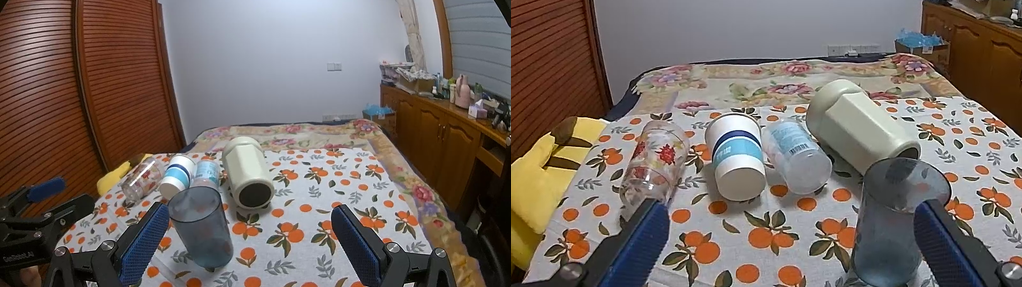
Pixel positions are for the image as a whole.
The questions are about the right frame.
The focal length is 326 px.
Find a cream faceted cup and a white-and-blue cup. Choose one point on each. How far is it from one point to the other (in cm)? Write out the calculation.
Cream faceted cup: pixel (861, 129), depth ≈ 35.4 cm
White-and-blue cup: pixel (734, 156), depth ≈ 33.0 cm
Gap in the image plane ≈ 13.9 cm
Depth gap = 35.4 - 33.0 = 2.4 cm
Total distance = sqrt(gap in the image plane^2 + depth gap^2) = sqrt(13.9^2 + 2.4^2) = 14.1 cm
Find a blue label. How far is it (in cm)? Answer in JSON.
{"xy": [795, 146], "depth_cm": 34.6}
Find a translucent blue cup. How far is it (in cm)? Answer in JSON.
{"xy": [889, 227], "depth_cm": 20.8}
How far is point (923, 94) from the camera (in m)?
1.25
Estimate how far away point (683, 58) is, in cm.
225.6
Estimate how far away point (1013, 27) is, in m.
1.51
